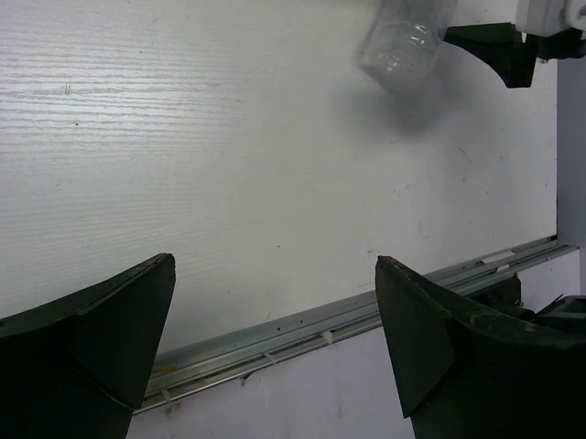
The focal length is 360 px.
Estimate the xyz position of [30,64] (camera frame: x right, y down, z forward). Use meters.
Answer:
(-0.163, -0.101, 0.227)

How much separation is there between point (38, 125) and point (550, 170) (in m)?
0.649

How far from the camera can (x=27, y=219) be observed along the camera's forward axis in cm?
23.2

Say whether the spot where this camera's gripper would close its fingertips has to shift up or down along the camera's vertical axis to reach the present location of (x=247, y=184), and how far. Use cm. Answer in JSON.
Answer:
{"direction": "up", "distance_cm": 5.0}

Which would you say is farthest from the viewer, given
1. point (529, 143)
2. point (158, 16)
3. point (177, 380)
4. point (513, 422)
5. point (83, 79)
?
point (529, 143)

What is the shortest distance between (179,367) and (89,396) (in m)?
0.218

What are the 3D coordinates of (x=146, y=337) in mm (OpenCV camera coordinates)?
(-47, 38, 121)

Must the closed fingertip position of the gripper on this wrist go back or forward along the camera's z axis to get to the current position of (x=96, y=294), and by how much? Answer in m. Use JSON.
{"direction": "back", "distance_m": 0.051}

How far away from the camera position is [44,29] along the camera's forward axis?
22.9 centimetres

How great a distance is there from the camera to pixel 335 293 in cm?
36.1

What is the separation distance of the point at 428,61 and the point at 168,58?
249 millimetres

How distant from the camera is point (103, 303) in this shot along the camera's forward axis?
0.307ft

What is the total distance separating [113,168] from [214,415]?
21.7 centimetres

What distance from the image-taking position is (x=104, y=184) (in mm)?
253

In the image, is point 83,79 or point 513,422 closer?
point 513,422

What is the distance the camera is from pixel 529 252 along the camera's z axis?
0.539 m

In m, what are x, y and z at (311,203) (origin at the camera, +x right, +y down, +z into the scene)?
(0.024, -0.018, 0.339)

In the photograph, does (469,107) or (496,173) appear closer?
(469,107)

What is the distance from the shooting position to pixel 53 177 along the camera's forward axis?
0.237m

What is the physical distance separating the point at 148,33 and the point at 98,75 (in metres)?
0.049

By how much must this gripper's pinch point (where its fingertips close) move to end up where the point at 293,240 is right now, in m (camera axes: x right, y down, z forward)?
(0.012, 0.000, 0.183)

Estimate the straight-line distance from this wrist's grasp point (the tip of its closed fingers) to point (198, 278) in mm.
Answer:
159

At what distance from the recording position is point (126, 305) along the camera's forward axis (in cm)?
10.6

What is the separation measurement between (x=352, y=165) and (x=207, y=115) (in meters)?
0.151

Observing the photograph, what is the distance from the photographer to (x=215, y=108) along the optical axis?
0.943 feet

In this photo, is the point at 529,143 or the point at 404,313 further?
the point at 529,143

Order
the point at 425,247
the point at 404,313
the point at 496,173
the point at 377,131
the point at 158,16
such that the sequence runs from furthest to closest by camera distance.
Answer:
the point at 496,173
the point at 425,247
the point at 377,131
the point at 158,16
the point at 404,313
